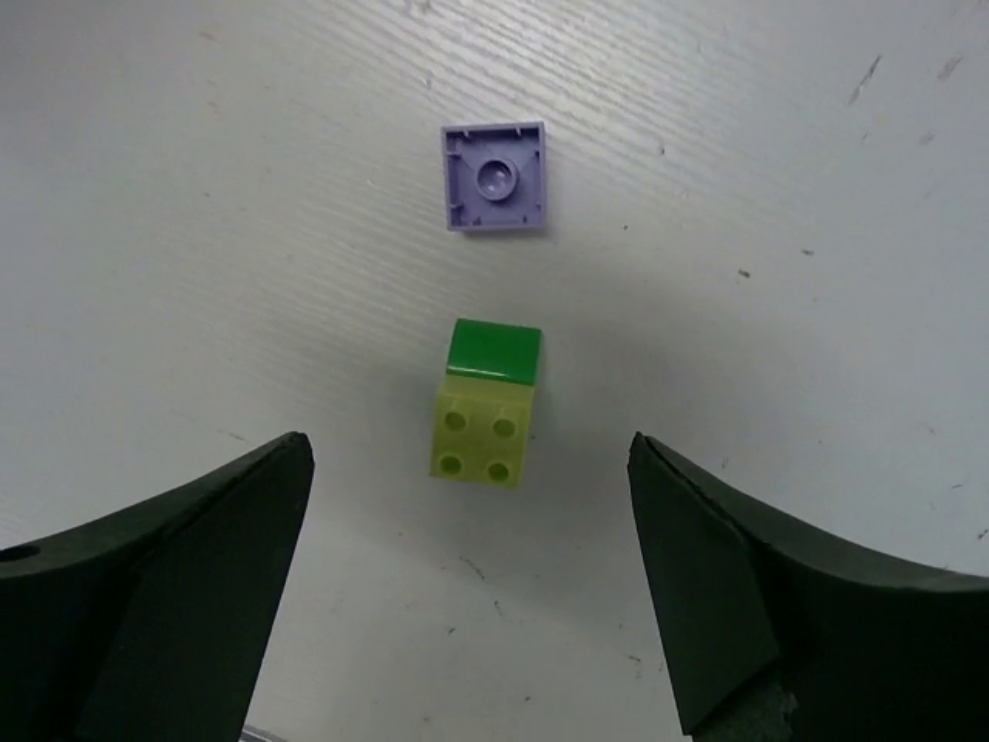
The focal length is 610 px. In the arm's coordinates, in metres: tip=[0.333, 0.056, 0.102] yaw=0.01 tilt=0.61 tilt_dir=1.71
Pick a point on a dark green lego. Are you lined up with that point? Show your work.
Dark green lego: at (489, 351)
Where the gripper would land if lowered vertically: (491, 382)
Error right in the picture ≈ -0.003 m
Error up in the picture ≈ 0.008 m
Picture right, in the arm's axes = (cos(yaw), sin(yaw)) = (cos(0.01), sin(0.01)) = (1.000, 0.010)
Picture up, in the arm's axes = (-sin(yaw), cos(yaw)) = (-0.010, 1.000)
Move = error right · picture right + error up · picture up = -0.003 · (1.000, 0.010) + 0.008 · (-0.010, 1.000) = (-0.003, 0.008) m
Goal = tip + move = (0.333, 0.056) + (-0.003, 0.008) = (0.330, 0.064) m
Length of the move = √((-0.003)² + 0.008²) = 0.009 m
Lined up (within 0.02 m)? 0.009 < 0.02, so yes
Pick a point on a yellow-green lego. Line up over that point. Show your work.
Yellow-green lego: at (482, 413)
Where the gripper would land if lowered vertically: (491, 382)
Error right in the picture ≈ -0.002 m
Error up in the picture ≈ -0.008 m
Picture right, in the arm's axes = (cos(yaw), sin(yaw)) = (cos(0.01), sin(0.01)) = (1.000, 0.010)
Picture up, in the arm's axes = (-sin(yaw), cos(yaw)) = (-0.010, 1.000)
Move = error right · picture right + error up · picture up = -0.002 · (1.000, 0.010) + (-0.008) · (-0.010, 1.000) = (-0.002, -0.008) m
Goal = tip + move = (0.333, 0.056) + (-0.002, -0.008) = (0.331, 0.048) m
Length of the move = √((-0.002)² + (-0.008)²) = 0.008 m
Lined up before the move (within 0.02 m)? 0.008 < 0.02, so yes
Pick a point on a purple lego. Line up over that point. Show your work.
Purple lego: at (492, 161)
Where the gripper would land if lowered vertically: (491, 382)
Error right in the picture ≈ -0.001 m
Error up in the picture ≈ 0.071 m
Picture right, in the arm's axes = (cos(yaw), sin(yaw)) = (cos(0.01), sin(0.01)) = (1.000, 0.010)
Picture up, in the arm's axes = (-sin(yaw), cos(yaw)) = (-0.010, 1.000)
Move = error right · picture right + error up · picture up = -0.001 · (1.000, 0.010) + 0.071 · (-0.010, 1.000) = (-0.002, 0.071) m
Goal = tip + move = (0.333, 0.056) + (-0.002, 0.071) = (0.331, 0.127) m
Length of the move = √((-0.002)² + 0.071²) = 0.071 m
Lined up before the move (within 0.02 m)? 0.071 ≥ 0.02, so no
